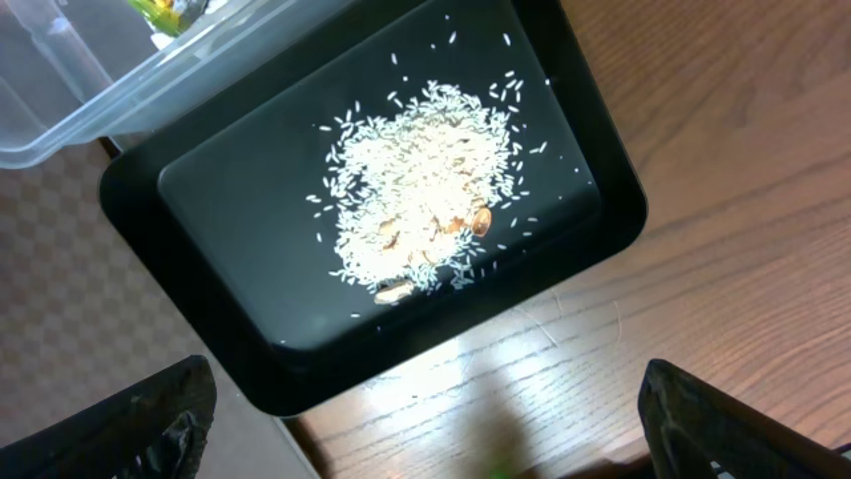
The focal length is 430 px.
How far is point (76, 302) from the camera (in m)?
0.297
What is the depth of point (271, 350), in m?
0.306
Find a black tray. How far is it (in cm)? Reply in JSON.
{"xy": [205, 190], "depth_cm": 27.7}
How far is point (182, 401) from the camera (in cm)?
8.3
